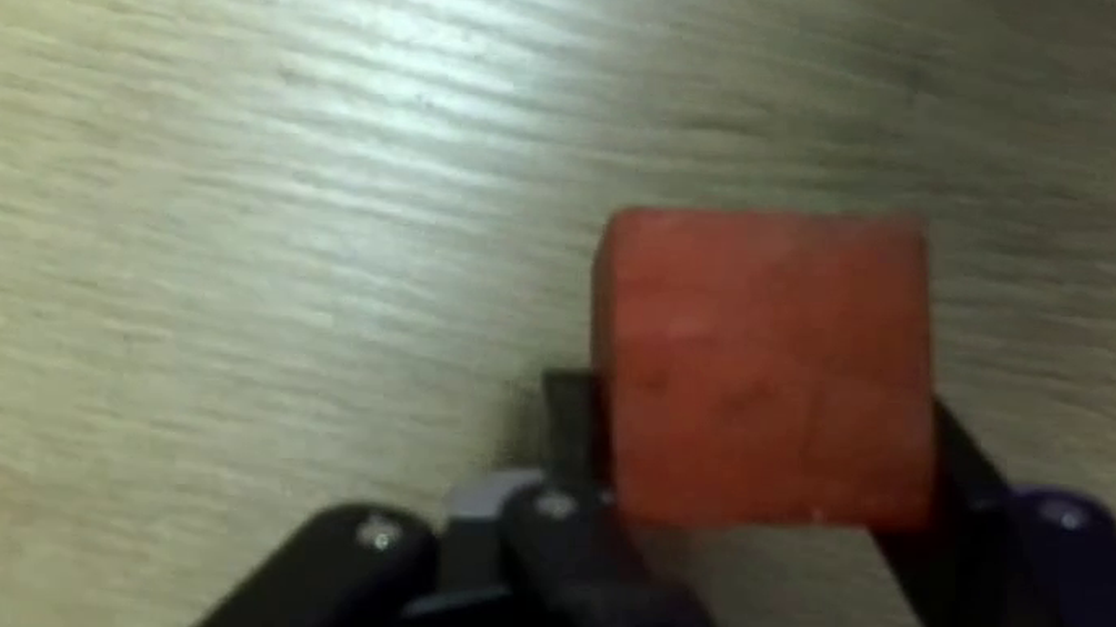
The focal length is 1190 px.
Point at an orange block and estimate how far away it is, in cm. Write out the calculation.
Pixel: (765, 363)
Edge pixels: (762, 523), (766, 213)
Size in pixels = sqrt((766 - 762)**2 + (523 - 213)**2) = 310 px
Real size ~ 4.1 cm
Distance = focal length * real size / size in pixels = 1190 * 4.1 / 310 = 15.7 cm
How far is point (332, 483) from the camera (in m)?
0.227
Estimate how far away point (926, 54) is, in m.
0.250
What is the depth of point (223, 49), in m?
0.232
